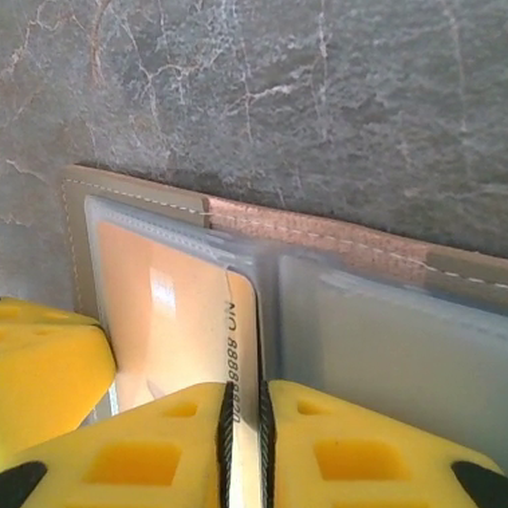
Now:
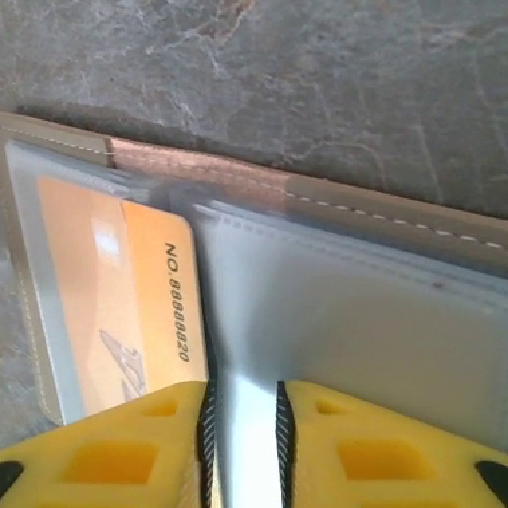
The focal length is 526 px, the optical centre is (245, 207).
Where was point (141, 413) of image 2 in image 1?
on the gripper
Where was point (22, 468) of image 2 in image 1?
on the gripper
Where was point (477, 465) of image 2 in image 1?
on the gripper
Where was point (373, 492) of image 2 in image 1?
on the gripper
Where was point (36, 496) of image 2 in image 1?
on the gripper
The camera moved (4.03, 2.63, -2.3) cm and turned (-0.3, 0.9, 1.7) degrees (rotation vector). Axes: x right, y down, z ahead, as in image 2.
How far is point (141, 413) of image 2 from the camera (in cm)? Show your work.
Same point in image 1: it moves with the camera, so can't triangulate
Depth by eye ~ 7.6 cm
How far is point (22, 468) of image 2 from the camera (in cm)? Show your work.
Same point in image 1: it moves with the camera, so can't triangulate
Depth by eye ~ 6.1 cm
